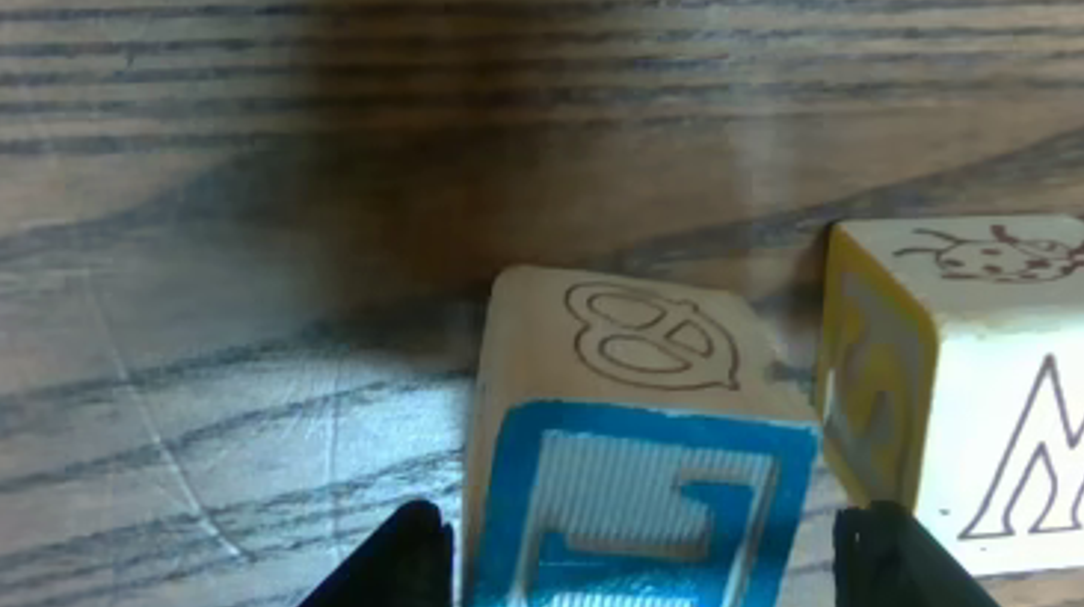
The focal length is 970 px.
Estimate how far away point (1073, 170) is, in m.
0.118
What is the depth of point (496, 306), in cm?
10.4
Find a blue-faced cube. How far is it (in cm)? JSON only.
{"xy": [644, 439], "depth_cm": 8.5}
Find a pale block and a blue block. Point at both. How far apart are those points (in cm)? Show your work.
Pale block: at (1026, 344), depth ≈ 8.9 cm
Blue block: at (644, 504), depth ≈ 8.7 cm
Offset across the image ≈ 3.8 cm
Depth offset = 8.9 - 8.7 = 0.2 cm
Straight-line distance = √(offset across the image² + depth offset²) = √(3.8² + 0.2²) = 3.8 cm
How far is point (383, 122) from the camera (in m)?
0.103
